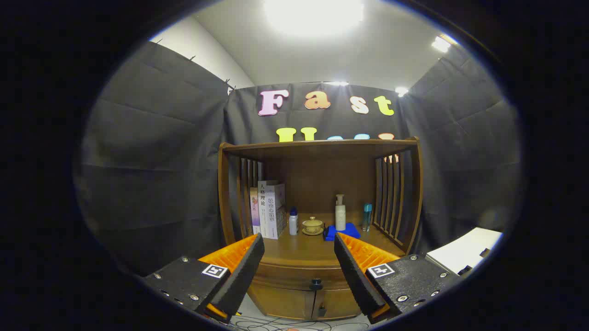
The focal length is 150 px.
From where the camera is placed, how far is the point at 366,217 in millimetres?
567

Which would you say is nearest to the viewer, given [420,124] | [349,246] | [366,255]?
[366,255]

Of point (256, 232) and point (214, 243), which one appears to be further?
point (214, 243)

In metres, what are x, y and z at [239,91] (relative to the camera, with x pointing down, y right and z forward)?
(-0.917, -0.588, 1.222)

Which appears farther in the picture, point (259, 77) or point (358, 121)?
point (259, 77)

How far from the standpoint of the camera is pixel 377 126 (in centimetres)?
113.1

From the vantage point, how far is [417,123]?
98.9 cm

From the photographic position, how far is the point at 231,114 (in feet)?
3.706

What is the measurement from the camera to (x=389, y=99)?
1.155 m

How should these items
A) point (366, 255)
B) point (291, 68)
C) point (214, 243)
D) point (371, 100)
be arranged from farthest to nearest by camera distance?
point (291, 68) > point (371, 100) > point (214, 243) > point (366, 255)

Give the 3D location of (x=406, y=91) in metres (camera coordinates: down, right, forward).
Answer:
(-0.968, 1.147, 1.041)

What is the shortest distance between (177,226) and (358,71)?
3.102m

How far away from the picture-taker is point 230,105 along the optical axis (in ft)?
3.811

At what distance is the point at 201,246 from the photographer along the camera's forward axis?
29.37 inches

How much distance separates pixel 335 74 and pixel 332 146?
98.79 inches

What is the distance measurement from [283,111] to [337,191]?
0.922m

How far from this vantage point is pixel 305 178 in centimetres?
69.7

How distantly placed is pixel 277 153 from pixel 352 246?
0.410 m

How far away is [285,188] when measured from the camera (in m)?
0.706

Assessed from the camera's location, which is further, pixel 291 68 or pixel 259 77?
pixel 259 77

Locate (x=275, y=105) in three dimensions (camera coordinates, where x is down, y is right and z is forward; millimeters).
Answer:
(-663, -198, 1200)

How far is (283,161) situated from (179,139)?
0.728 meters

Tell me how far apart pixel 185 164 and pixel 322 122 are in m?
1.086
